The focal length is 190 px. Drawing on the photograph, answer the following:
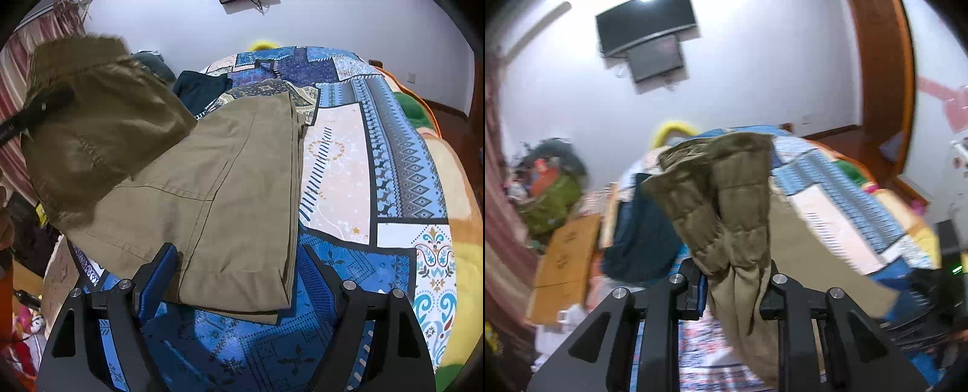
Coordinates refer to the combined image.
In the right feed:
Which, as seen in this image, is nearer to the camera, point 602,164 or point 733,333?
point 733,333

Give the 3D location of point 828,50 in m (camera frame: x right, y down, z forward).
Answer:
(1.037, -1.489, 1.275)

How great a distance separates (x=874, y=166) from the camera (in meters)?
1.283

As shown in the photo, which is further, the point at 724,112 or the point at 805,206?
the point at 724,112

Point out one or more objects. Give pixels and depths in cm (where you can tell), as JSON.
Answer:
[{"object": "cardboard box", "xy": [564, 252]}, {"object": "bunched waistband", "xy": [736, 194], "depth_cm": 7.1}, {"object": "screen", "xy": [644, 25]}]

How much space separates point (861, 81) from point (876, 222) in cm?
215.0

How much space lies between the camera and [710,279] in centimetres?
8.7

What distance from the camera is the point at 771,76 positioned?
4.454ft

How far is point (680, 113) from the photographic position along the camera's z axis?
1.356 m

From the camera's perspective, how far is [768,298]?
0.071m

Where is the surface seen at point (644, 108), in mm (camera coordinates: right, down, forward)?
(-633, -678, 1247)

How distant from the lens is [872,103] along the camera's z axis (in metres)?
1.440

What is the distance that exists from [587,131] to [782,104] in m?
1.729

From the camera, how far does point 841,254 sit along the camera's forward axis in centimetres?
29.3

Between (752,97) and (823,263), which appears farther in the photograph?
(752,97)

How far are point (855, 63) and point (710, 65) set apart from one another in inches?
66.33

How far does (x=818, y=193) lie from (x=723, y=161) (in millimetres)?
451

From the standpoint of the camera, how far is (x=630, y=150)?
1390mm
